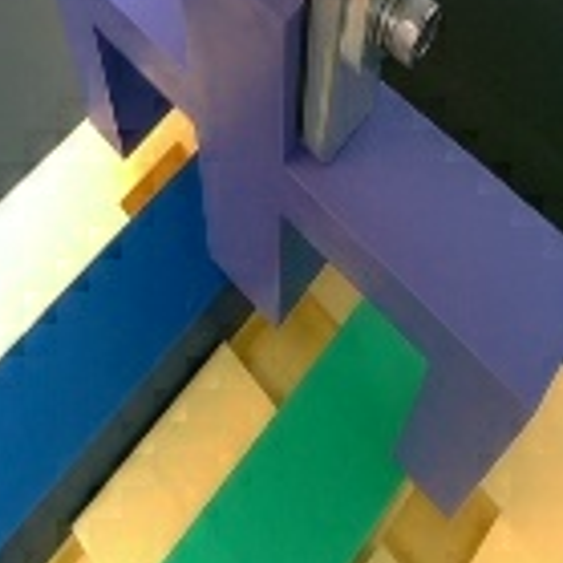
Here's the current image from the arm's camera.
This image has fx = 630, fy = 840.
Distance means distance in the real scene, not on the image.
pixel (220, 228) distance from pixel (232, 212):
13 millimetres
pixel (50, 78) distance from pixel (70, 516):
201 millimetres
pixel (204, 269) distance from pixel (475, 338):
105 millimetres
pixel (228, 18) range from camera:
128 millimetres
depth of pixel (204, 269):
213 millimetres
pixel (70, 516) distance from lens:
209 millimetres
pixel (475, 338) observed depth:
131 millimetres
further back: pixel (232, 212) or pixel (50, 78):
pixel (50, 78)
